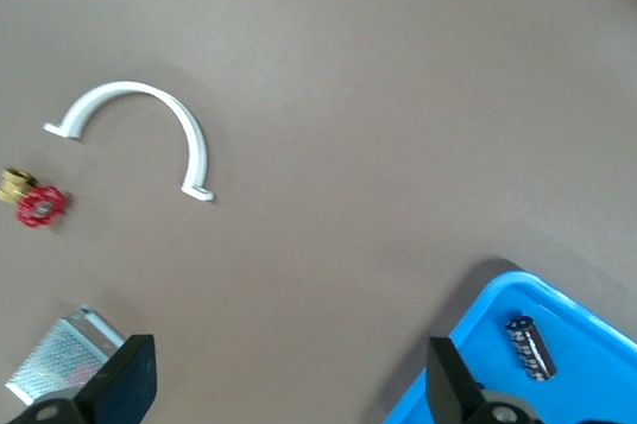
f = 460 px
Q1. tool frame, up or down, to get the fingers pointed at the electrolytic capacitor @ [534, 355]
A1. down

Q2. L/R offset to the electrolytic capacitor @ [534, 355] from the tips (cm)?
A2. right by 23.2 cm

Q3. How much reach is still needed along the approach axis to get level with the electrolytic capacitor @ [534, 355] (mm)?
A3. 300 mm

